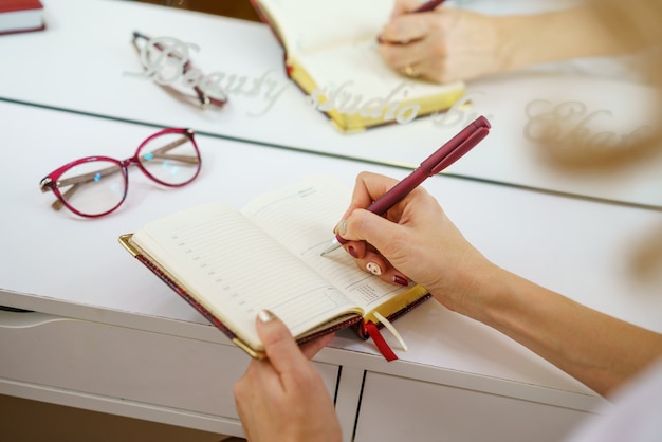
narrower than 2.6 centimetres, the eyeglasses lens at pixel (93, 186)? (Y/N) N.
how long is the eyeglasses with red frame at pixel (113, 175) actually, not in the image
Give it in cm. Answer in a sentence. The longest side of the eyeglasses with red frame at pixel (113, 175) is approximately 12.3 centimetres.
Longest visible extent of the burgundy pen at pixel (426, 169)? Give it in cm. Answer in a sentence. The longest measurement of the burgundy pen at pixel (426, 169) is around 14.2 centimetres.
Would you mind estimating how wide the burgundy pen at pixel (426, 169) is? Give it in cm. Answer in a sentence. The burgundy pen at pixel (426, 169) is approximately 1.0 centimetres in width.
Q: distance between the eyeglasses with red frame at pixel (113, 175) and the eyeglasses lens at pixel (93, 186)? Give it in cm. Answer in a sentence. The eyeglasses lens at pixel (93, 186) lies at a distance from the eyeglasses with red frame at pixel (113, 175) of about 2.0 centimetres.
